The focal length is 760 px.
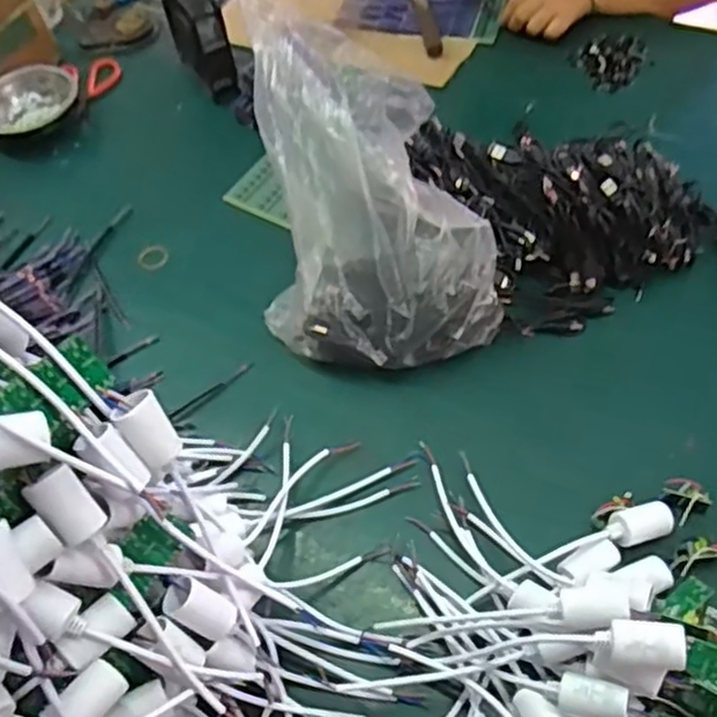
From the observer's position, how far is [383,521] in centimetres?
64.1

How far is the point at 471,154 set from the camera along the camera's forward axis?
80.2 centimetres

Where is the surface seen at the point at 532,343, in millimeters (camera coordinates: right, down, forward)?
(171, -14, 737)

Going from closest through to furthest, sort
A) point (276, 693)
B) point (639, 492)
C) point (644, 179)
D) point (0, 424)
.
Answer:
point (0, 424) < point (276, 693) < point (639, 492) < point (644, 179)

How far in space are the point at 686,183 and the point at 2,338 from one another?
64.6 cm

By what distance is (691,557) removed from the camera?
569 mm

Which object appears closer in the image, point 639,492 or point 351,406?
point 639,492

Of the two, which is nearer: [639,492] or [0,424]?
[0,424]

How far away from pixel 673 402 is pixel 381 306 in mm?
277

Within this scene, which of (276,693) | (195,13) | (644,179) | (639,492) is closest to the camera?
(276,693)

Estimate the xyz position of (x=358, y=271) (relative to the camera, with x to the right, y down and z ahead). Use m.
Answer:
(0.001, -0.078, 0.700)

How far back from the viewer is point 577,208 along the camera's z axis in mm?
725

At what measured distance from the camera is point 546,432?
2.244 ft

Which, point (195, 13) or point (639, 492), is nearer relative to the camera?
point (639, 492)

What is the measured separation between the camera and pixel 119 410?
18.89 inches

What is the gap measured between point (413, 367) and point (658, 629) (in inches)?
13.76

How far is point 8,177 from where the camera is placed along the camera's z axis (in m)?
0.991

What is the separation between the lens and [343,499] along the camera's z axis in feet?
2.163

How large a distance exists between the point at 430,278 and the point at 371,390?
0.130 m

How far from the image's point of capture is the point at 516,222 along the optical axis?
2.543 ft

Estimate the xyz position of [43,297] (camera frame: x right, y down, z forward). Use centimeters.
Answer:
(-32.7, -6.2, 81.3)

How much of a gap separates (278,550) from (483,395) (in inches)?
9.37

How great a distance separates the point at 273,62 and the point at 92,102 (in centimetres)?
46.3
